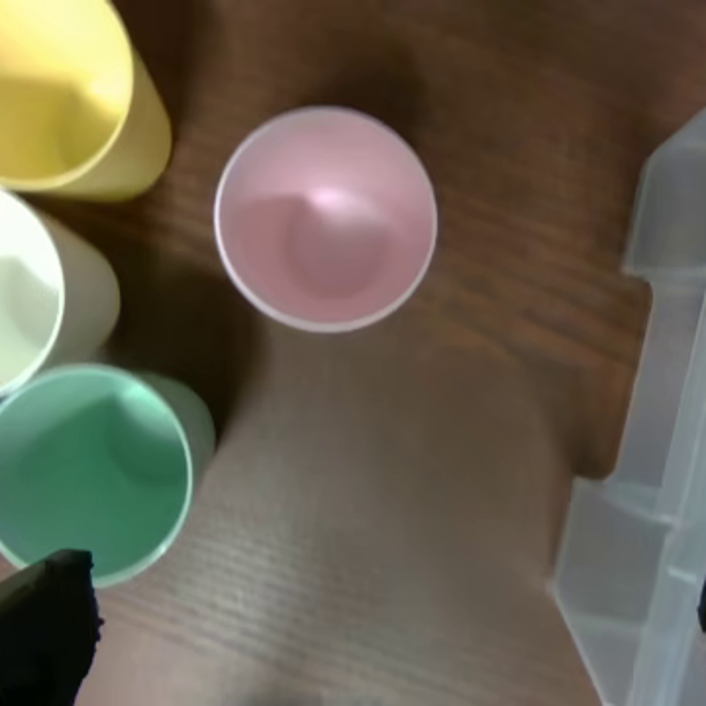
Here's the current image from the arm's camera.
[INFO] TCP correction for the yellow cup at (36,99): 149 millimetres left, then 52 millimetres up
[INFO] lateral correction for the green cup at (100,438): 133 millimetres left
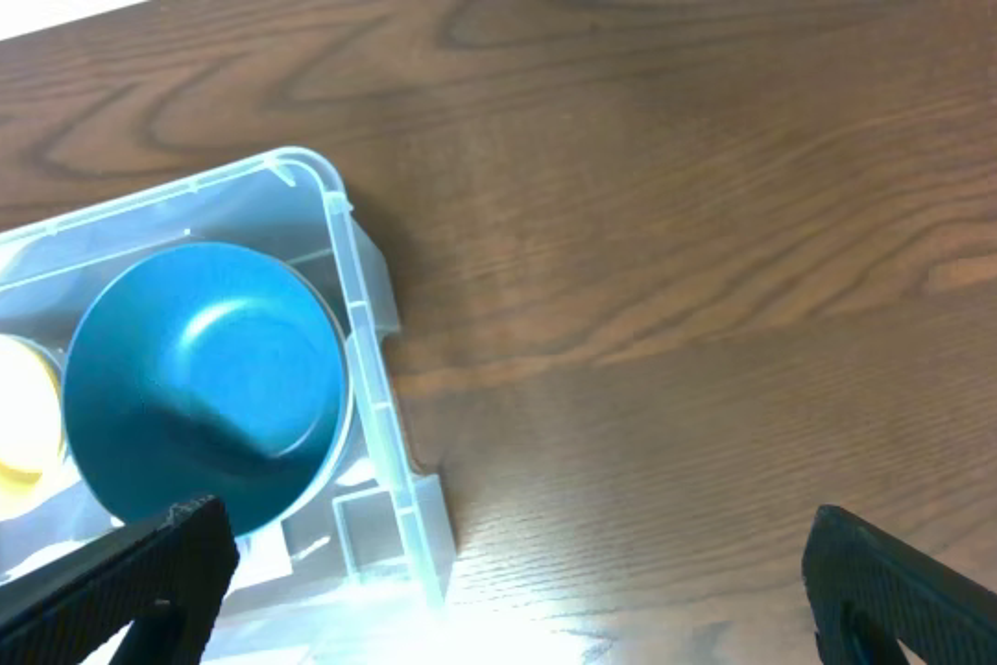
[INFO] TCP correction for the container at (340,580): 118 millimetres left, then 258 millimetres down
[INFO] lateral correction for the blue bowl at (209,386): 201 millimetres left
